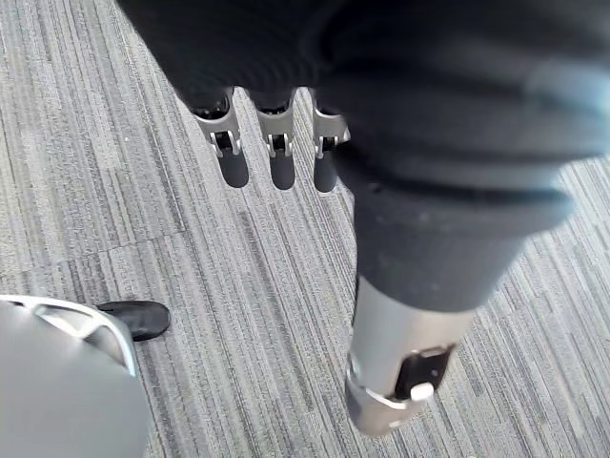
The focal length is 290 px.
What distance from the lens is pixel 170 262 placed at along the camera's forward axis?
0.539m

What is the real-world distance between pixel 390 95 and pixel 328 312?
61.2 centimetres

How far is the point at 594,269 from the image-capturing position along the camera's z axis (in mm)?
1050

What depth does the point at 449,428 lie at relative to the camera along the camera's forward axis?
2.159 feet

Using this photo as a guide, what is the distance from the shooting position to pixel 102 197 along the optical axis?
1.730ft

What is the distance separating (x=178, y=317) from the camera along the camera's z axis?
0.522m

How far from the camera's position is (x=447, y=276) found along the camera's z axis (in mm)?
54

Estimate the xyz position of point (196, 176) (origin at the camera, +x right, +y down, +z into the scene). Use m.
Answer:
(-0.242, -0.126, 0.598)

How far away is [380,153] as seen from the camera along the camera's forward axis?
4.7cm

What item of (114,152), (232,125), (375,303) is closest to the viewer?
(375,303)

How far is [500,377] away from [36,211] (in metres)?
1.070

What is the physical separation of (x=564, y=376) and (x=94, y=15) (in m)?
1.507

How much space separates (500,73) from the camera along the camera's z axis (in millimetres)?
38

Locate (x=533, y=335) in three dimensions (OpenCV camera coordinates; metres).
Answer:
(0.634, 0.285, 0.843)

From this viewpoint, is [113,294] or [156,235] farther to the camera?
[156,235]

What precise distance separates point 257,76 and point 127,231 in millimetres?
571

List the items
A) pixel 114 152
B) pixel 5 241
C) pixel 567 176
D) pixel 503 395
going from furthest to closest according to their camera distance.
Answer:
pixel 567 176 > pixel 503 395 > pixel 114 152 > pixel 5 241

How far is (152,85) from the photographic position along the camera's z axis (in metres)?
0.615

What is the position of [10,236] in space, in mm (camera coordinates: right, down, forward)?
(-494, -1, 465)

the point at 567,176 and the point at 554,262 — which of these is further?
the point at 567,176

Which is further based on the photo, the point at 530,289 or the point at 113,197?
the point at 530,289

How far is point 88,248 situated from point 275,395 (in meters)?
0.425

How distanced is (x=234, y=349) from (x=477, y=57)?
1.903ft
